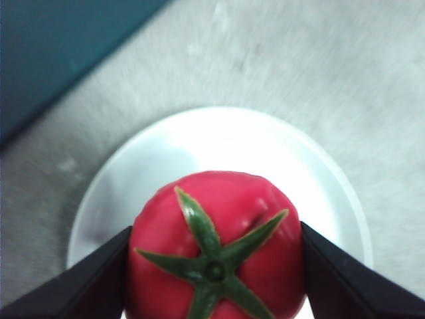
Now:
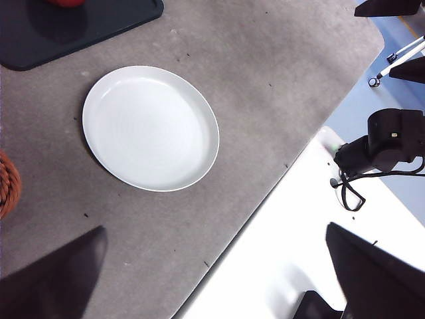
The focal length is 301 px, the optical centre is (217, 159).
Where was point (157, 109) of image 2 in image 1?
hidden
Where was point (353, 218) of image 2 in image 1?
out of view
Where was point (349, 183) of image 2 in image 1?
out of view
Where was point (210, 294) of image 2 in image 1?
out of view
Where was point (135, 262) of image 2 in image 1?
out of view
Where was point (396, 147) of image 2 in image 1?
out of view
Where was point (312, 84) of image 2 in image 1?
out of view
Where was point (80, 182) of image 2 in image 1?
out of view
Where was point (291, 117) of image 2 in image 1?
out of view
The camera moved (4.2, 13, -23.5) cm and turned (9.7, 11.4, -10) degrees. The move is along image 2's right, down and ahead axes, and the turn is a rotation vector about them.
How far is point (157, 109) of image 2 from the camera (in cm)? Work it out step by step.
Match in image 1: hidden, so can't triangulate
Depth: about 43.5 cm
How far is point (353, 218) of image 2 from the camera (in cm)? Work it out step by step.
Match in image 1: out of view, so can't triangulate
Depth: about 54.6 cm
